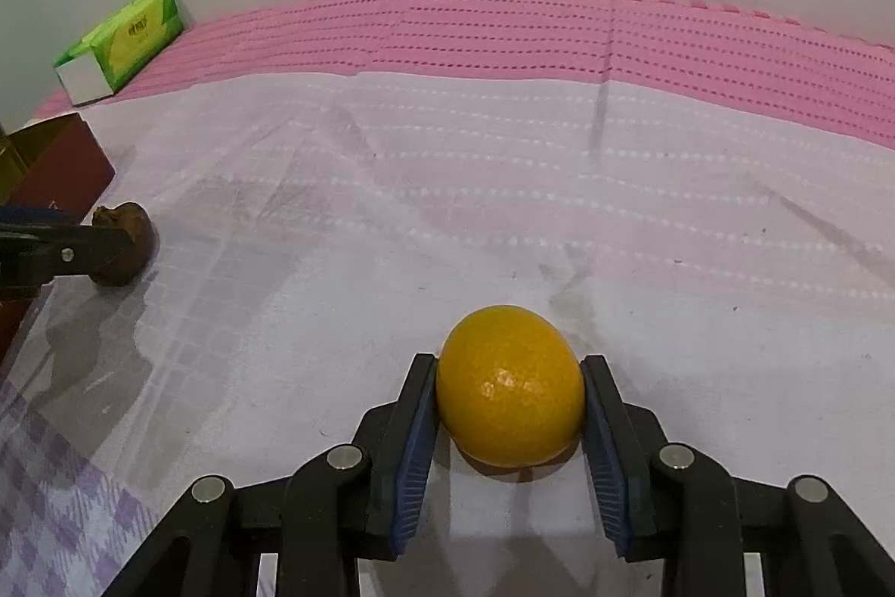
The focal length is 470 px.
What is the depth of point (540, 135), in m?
0.202
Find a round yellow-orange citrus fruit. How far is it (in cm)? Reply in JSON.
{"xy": [509, 379], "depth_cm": 9.6}
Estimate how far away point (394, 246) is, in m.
0.165
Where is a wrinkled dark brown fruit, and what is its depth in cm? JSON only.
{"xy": [131, 216], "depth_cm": 16.1}
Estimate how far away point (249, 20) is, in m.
0.360
